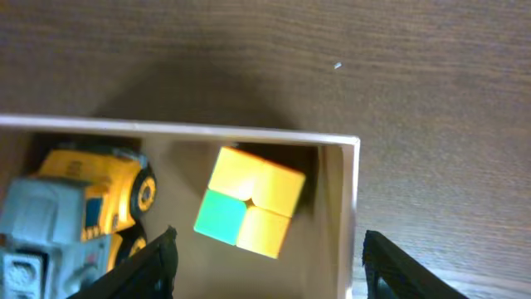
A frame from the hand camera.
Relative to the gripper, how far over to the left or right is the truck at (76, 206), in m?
For the truck at (76, 206): 0.094 metres to the left.
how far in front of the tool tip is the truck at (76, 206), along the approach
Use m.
About 0.038 metres along the axis.
